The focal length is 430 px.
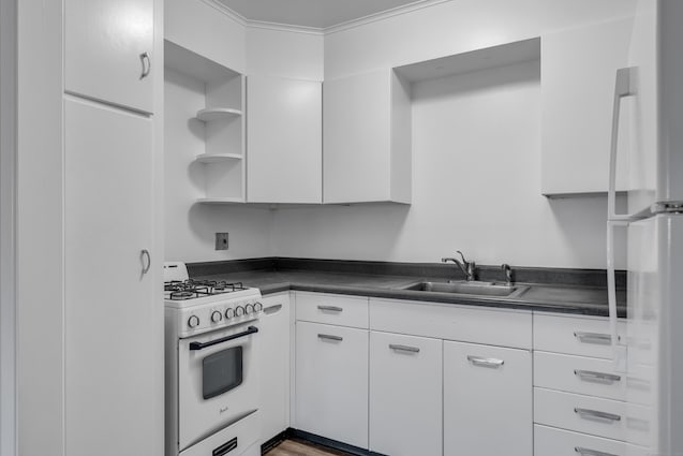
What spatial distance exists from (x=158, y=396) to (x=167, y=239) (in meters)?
1.08

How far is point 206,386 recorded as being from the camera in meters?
1.90

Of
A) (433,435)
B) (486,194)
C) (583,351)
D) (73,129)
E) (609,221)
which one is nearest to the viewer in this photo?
(609,221)

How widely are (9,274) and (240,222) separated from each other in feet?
7.99

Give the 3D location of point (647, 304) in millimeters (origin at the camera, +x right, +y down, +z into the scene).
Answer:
(531, 132, 745)

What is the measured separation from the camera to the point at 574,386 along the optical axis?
1.75 m

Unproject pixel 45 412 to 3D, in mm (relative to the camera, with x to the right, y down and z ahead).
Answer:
(-927, 578, 1340)

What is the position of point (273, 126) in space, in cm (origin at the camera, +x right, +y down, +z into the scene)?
(-43, -66, 275)

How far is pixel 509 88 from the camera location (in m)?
2.52

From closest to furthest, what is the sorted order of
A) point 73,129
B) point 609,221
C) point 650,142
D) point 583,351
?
point 650,142
point 609,221
point 73,129
point 583,351

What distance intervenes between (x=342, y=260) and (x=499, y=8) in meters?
1.82

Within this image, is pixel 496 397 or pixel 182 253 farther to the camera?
pixel 182 253

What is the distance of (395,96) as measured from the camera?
2.62 metres

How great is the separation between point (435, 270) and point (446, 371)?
2.63 ft

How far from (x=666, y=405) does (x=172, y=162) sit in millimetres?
2580

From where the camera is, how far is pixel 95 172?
4.93 ft

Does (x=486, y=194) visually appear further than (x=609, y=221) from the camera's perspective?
Yes

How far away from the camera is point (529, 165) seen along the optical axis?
96.8 inches

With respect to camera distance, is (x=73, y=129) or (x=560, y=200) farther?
(x=560, y=200)

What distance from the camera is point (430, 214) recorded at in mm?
2766

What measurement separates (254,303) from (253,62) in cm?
161

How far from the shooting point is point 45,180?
1335mm

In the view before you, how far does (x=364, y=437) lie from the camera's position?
226cm
